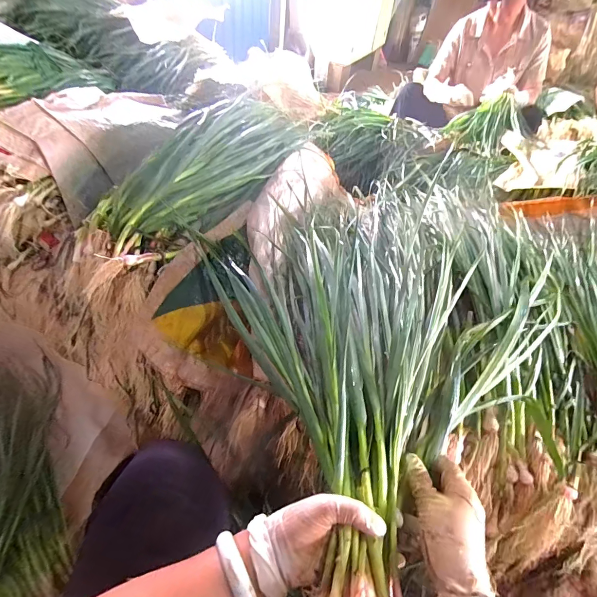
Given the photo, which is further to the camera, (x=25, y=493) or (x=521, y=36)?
(x=521, y=36)

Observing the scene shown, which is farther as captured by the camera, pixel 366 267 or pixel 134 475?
pixel 366 267

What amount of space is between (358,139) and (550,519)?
1.082 meters

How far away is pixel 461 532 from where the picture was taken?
30.5cm

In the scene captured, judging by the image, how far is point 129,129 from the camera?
949mm

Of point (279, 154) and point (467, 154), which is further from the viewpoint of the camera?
point (467, 154)

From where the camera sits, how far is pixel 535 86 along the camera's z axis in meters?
1.758

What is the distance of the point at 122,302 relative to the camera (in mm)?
621

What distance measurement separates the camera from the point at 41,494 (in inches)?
28.96

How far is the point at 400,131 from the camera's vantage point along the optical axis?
121.8cm

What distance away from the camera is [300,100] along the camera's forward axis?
4.267ft

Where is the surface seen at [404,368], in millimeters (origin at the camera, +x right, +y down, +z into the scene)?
(118, 78, 397)

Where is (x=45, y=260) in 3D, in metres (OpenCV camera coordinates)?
(-0.590, -0.089, 0.832)

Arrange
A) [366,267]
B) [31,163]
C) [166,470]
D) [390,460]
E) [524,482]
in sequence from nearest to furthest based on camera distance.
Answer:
[390,460] → [166,470] → [524,482] → [366,267] → [31,163]

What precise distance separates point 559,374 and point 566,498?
172 millimetres

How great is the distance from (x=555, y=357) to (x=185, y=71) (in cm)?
171.0

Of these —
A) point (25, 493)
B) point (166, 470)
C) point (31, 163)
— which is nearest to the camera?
point (166, 470)

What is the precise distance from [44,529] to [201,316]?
1.858 feet

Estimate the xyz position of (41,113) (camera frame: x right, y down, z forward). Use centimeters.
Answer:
(-59.9, -43.0, 83.3)

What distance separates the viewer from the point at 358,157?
1.164 meters

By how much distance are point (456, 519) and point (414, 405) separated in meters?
0.108

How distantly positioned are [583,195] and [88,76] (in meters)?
1.505

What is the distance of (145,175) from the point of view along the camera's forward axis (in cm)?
70.3
